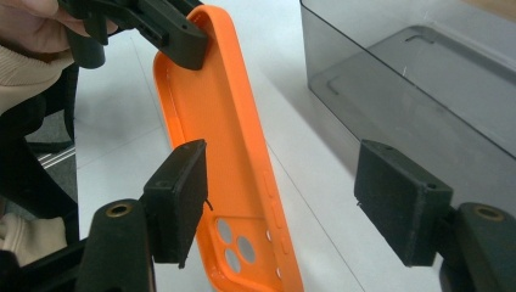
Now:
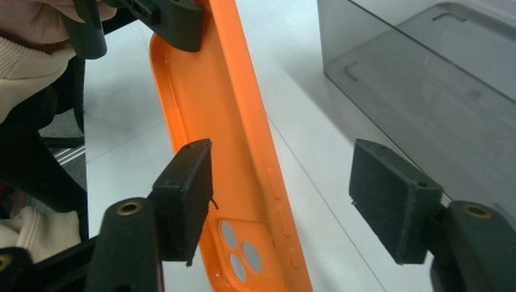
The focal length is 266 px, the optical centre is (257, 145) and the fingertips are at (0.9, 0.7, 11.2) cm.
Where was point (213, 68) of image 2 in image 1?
[214, 85]
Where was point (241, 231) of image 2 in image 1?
[237, 227]
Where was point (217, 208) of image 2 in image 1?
[211, 209]
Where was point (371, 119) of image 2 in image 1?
[350, 130]
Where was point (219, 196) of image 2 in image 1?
[215, 197]
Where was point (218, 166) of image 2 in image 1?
[214, 168]
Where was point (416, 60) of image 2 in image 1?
[390, 78]
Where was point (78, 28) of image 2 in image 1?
[81, 41]
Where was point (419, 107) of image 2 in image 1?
[391, 121]
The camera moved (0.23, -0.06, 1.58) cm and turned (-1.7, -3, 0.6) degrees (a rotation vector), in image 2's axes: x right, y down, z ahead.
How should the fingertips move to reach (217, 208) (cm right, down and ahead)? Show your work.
In image 1: (211, 209)
Lens distortion: small
Corrected for the turn = (211, 209) rotated by (1.7, 3, -0.6) degrees = (226, 201)
Disparity in x = 226 - 217 = 9 px, too small to triangulate
Estimated depth ≈ 15.1 cm
Right of the camera = (x - centre x) · depth / focal length = (217 - 257) · 15.1 / 266 = -2.3 cm
Down from the camera = (y - centre y) · depth / focal length = (208 - 145) · 15.1 / 266 = 3.6 cm
From the fingertips = (right, down, depth) - fingertips = (-2.3, 3.6, 15.1) - (0.9, 0.7, 11.2) = (-3.2, 2.9, 3.9) cm
Between the fingers? no
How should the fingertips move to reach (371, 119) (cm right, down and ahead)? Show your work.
In image 1: (350, 130)
Lens distortion: small
Corrected for the turn = (350, 130) rotated by (1.7, 3, -0.6) degrees = (366, 121)
Disparity in x = 366 - 371 = -5 px, too small to triangulate
Estimated depth ≈ 23.2 cm
Right of the camera ≈ 10.1 cm
Down from the camera ≈ -2.3 cm
From the fingertips = (right, down, depth) - fingertips = (10.1, -2.3, 23.2) - (0.9, 0.7, 11.2) = (9.2, -3.0, 12.0) cm
Between the fingers? no
